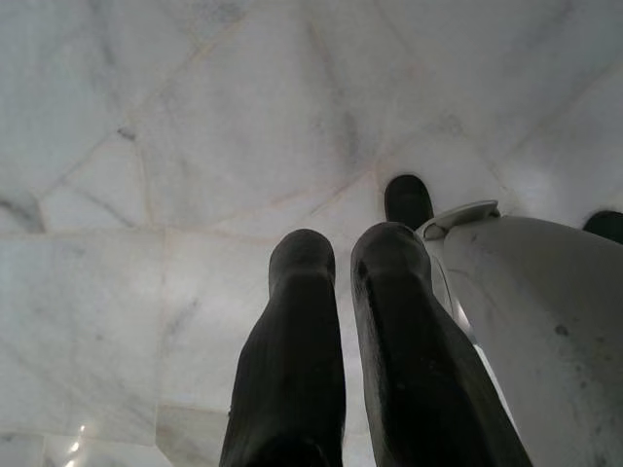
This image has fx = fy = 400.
Question: For this image, determine the depth of the spot at pixel (522, 168). (in centimetres) Leave out the unit.
Answer: 58.9

Question: What's the distance to the spot at pixel (19, 359) from the camera position (centimetres)? Leave out the unit.
Answer: 72.6

Question: So how far is the spot at pixel (150, 60) from the spot at pixel (353, 200) (centimetres)? Leave out the unit.
Answer: 38.8

Question: what depth is the spot at pixel (414, 35) at
(in centimetres) Leave out the unit.
Answer: 58.1

Question: Say the depth of the spot at pixel (582, 216). (in centimetres) Leave out the unit.
Answer: 59.3

Question: Is the spot at pixel (590, 218) more distant from the camera than 90 centimeters?
Answer: No.

